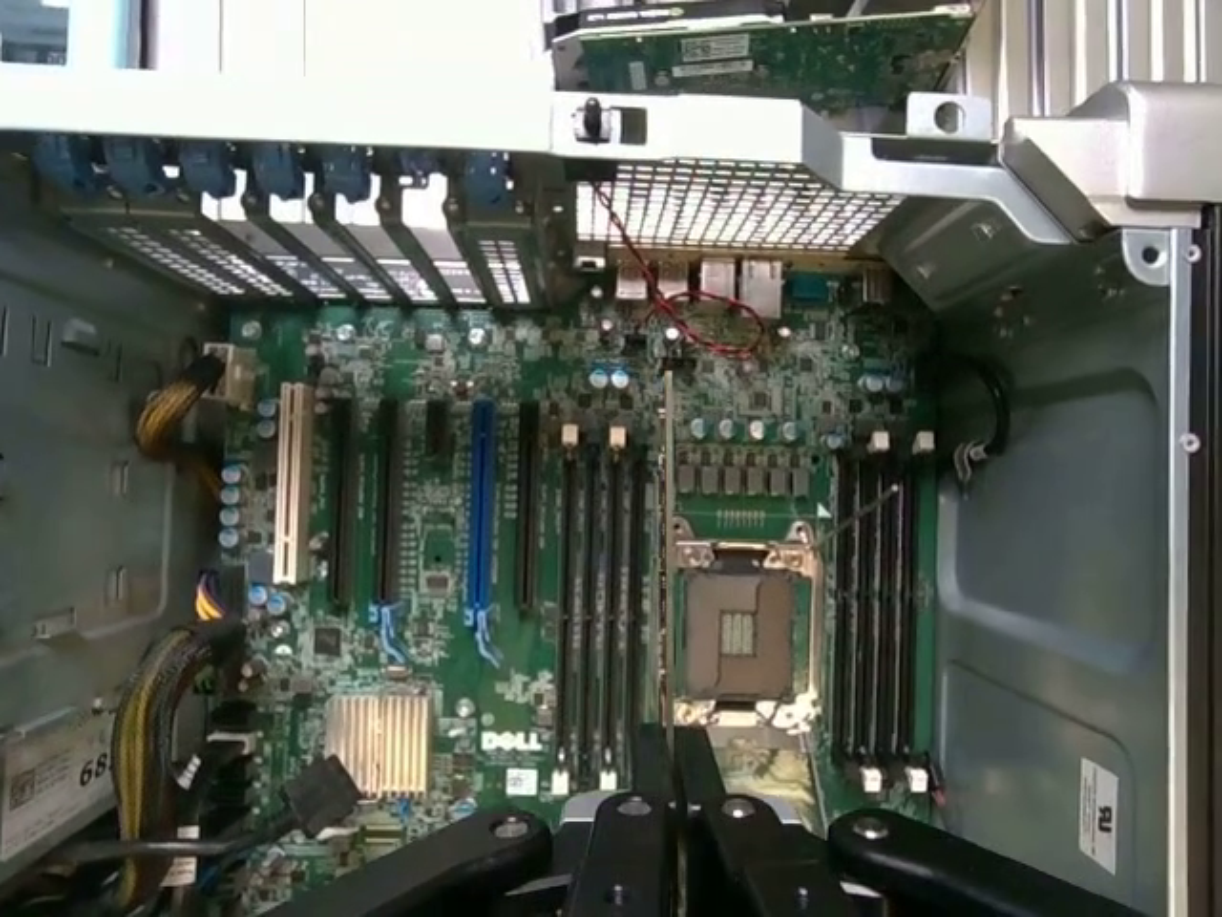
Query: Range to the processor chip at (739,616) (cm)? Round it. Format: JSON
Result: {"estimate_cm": 34}
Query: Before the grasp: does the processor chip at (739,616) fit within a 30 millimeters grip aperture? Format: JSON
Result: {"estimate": false}
